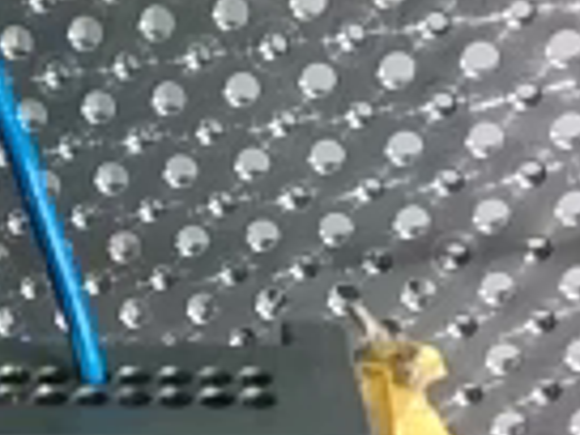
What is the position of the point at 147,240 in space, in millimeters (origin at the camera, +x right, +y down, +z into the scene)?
(-39, 6, 353)

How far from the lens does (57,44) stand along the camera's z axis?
34.3cm

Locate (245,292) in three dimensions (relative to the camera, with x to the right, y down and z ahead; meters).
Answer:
(-0.012, 0.020, 0.353)

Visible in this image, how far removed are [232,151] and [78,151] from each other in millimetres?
43

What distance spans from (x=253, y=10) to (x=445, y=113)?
0.181ft

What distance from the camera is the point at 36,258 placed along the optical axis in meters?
0.361

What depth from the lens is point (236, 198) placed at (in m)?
0.347

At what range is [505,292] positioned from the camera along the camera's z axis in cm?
35.0

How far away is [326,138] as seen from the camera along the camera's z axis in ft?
1.116

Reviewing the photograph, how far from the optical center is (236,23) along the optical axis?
335 millimetres

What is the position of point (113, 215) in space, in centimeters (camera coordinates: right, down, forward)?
(-4.9, -0.1, 35.2)

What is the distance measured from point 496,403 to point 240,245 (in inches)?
3.32

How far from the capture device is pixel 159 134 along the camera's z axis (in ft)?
1.133

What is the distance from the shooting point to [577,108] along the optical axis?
333 millimetres

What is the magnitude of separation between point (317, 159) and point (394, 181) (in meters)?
0.021

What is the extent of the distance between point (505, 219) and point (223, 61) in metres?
0.084

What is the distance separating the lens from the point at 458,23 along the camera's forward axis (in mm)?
328
